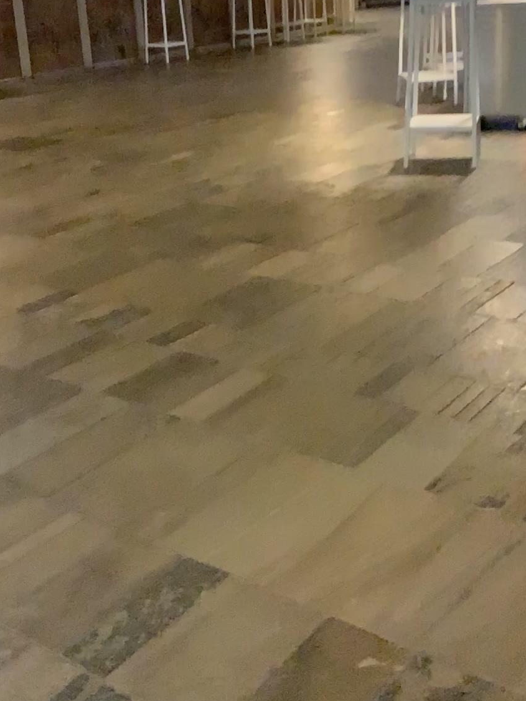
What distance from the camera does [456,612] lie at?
2374 mm

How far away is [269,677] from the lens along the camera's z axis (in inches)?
86.3

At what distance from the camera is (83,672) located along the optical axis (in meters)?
2.22

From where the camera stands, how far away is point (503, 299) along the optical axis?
4.29 metres

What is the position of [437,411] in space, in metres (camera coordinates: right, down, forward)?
(0.58, 0.20, 3.35)

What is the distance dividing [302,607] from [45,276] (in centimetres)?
285

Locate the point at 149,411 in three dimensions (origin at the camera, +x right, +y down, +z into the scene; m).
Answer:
(-0.39, 0.21, 3.45)

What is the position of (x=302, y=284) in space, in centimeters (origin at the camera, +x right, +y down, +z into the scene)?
(18, -30, 460)

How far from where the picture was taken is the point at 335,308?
4302 mm

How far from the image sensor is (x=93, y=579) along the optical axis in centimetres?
254

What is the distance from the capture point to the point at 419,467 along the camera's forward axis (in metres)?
3.01

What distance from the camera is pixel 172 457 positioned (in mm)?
3134

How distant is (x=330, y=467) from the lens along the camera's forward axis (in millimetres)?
3047
